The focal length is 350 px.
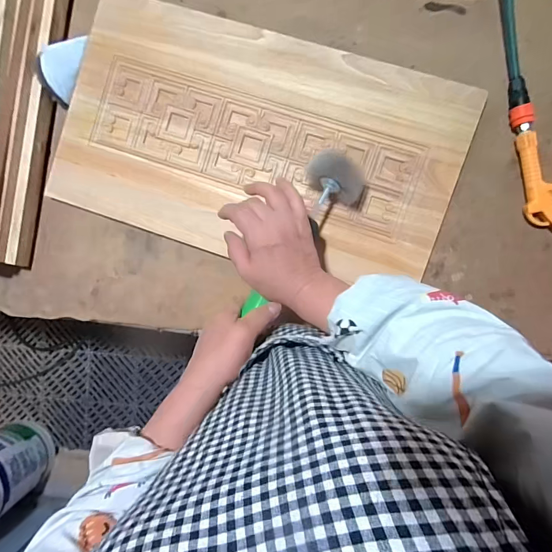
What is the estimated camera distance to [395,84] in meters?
0.461

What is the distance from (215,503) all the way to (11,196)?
0.544 m

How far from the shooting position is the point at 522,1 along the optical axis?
1.522ft

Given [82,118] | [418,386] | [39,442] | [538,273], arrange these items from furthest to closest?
[39,442] → [82,118] → [538,273] → [418,386]

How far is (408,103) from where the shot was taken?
461 millimetres

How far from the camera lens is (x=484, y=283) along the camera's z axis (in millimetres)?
478

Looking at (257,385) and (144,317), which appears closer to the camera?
(257,385)

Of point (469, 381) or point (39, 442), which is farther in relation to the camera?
point (39, 442)

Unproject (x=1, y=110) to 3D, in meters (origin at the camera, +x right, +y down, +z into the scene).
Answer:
(-0.378, -0.229, 0.481)

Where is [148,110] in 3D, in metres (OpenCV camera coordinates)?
(-0.189, -0.246, 0.514)

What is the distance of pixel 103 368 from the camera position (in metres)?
1.352

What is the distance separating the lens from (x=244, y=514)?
169mm

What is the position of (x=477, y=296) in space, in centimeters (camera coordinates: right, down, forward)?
(28.2, 2.8, 48.0)

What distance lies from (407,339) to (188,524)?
0.636ft

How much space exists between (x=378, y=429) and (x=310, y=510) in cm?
5.7

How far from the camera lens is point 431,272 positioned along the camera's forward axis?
0.489m

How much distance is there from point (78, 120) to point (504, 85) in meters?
0.608

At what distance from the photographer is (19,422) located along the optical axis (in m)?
1.363

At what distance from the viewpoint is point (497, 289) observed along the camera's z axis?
47.6cm

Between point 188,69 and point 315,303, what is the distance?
39.5 cm

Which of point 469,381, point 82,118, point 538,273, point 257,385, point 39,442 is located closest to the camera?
point 469,381

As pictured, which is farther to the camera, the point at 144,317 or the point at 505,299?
the point at 144,317
